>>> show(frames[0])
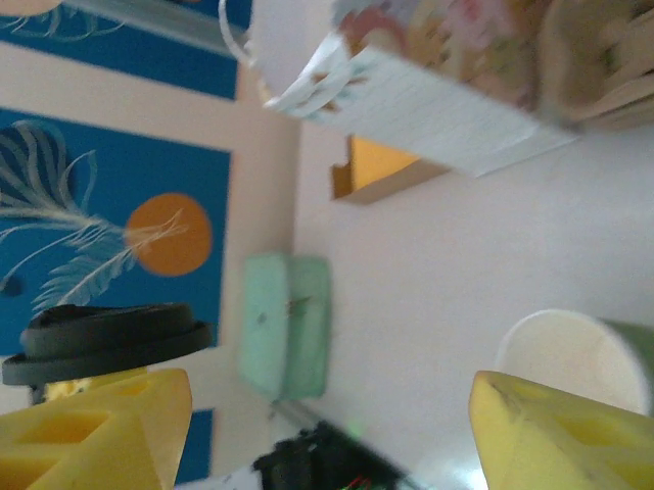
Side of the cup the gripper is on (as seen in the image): left
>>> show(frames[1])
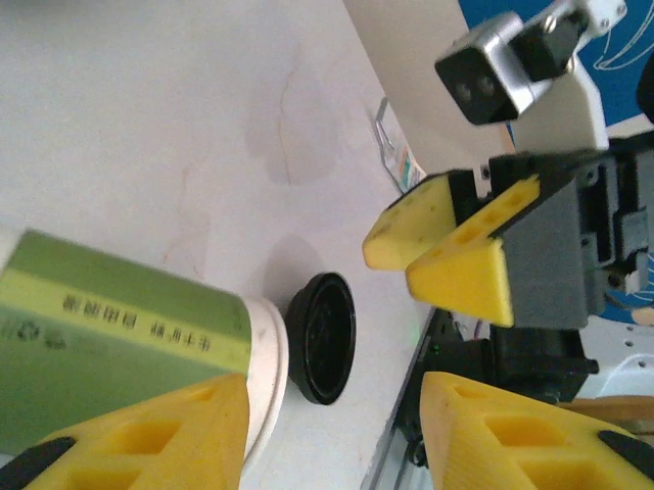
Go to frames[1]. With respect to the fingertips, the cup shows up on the left side of the frame.
